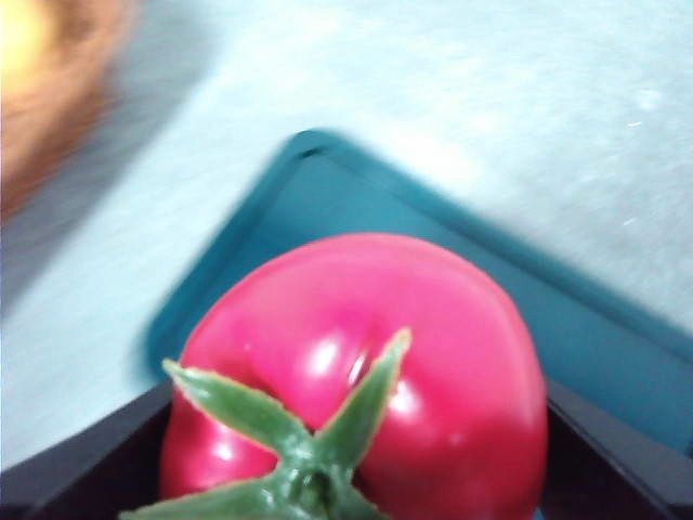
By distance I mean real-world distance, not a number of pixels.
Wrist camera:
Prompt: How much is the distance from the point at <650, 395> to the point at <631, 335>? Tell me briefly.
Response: approx 30 mm

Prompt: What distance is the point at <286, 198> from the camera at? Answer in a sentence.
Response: That's 267 mm.

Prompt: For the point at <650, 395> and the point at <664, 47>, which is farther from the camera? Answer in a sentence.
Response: It's the point at <664, 47>.

